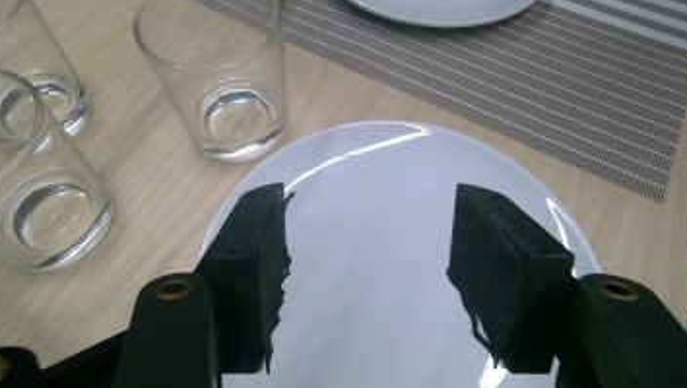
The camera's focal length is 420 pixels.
**Question:** How far from the camera would you say the surface at (328, 286) is? No need to be exact. Reply in plain English.
**Answer:** About 224 mm from the camera.

**Question:** distance camera the surface at (261, 379)
No need to be exact. Reply in plain English.
**Answer:** Looks like 195 mm.

**Question:** Of the surface at (295, 340) and the plate at pixel (371, 160), which one is farther from the camera? Reply in plain English.
**Answer:** Probably the plate at pixel (371, 160).

